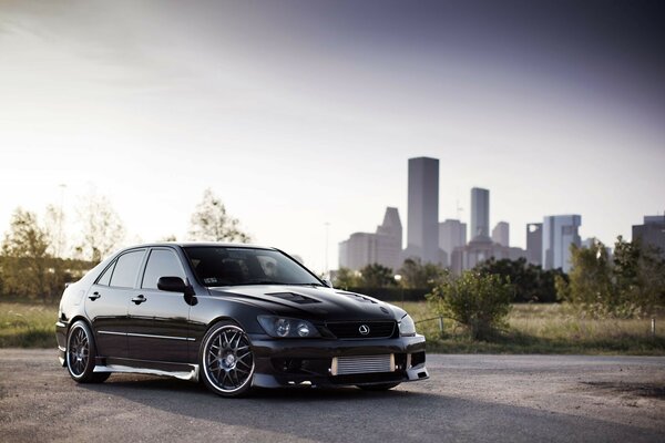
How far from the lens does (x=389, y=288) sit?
257 feet

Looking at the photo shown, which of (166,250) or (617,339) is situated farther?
(617,339)

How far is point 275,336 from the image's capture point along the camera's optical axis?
8.82m

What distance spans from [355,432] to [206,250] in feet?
13.1

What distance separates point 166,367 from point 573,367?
6.98m

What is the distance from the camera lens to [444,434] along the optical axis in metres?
6.94

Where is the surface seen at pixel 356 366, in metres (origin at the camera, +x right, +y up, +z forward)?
(0.23, -1.40, 8.98)

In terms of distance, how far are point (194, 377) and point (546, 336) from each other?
15853 mm

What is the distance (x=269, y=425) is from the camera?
7.38 m

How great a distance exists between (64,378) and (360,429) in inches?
224

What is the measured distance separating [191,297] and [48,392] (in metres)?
1.87

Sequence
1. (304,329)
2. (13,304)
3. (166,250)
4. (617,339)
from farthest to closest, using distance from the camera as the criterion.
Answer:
(13,304)
(617,339)
(166,250)
(304,329)

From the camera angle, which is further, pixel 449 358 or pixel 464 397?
pixel 449 358

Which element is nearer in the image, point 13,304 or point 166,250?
point 166,250

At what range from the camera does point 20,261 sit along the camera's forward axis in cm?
4884

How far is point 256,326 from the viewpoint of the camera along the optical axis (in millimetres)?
8883

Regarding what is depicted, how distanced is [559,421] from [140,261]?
5405mm

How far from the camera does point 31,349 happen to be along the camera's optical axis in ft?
66.3

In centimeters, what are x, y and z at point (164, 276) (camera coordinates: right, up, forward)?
(-183, -60, 1011)

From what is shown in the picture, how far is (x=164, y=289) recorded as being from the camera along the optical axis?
32.4 ft

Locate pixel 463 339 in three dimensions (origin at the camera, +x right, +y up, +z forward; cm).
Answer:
(316, -284, 2234)

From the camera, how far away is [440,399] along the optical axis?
30.1 feet

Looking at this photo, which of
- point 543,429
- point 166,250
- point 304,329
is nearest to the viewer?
point 543,429
